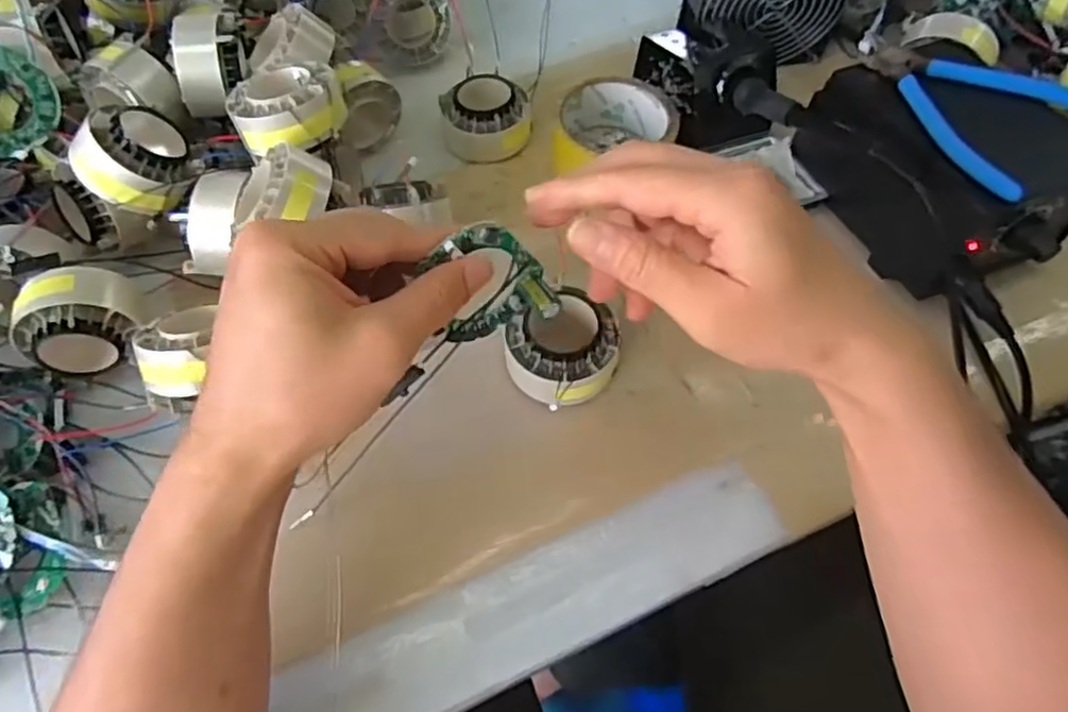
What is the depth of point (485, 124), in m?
0.503
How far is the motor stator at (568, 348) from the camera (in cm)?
40.4
